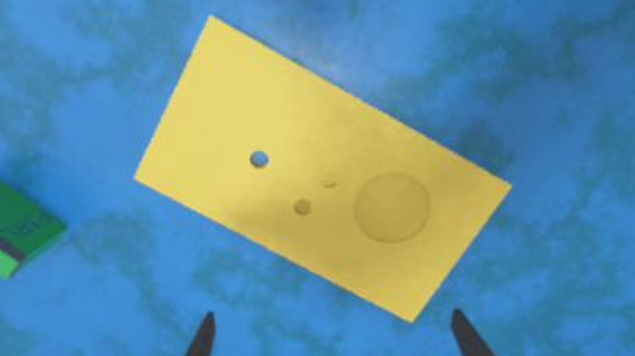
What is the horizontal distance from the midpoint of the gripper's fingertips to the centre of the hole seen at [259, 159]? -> 2 in
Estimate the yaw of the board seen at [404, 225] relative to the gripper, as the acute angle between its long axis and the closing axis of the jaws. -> 30°
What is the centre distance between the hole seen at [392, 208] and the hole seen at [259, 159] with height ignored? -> 3 in
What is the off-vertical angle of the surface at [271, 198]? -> 90°
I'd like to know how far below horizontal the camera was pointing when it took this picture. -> 72°
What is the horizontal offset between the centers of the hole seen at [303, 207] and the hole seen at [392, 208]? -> 2 in
